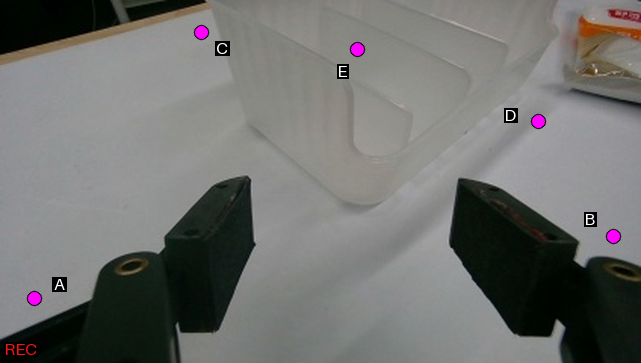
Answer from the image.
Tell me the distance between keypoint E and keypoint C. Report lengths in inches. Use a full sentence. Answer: Keypoint C lies at a distance from keypoint E of about 7.6 inches.
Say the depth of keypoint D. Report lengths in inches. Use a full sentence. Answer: The camera's distance to keypoint D comes out to 10.2 inches.
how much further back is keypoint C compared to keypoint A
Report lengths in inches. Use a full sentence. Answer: Keypoint C is more remote from the camera than keypoint A by 7.3 inches.
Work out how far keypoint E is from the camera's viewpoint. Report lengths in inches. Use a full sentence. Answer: Measured from the camera, keypoint E is 9.5 inches away.
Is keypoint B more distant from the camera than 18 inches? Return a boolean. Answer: false
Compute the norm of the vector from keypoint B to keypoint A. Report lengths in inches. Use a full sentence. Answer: From keypoint B to keypoint A it is 12.4 inches.
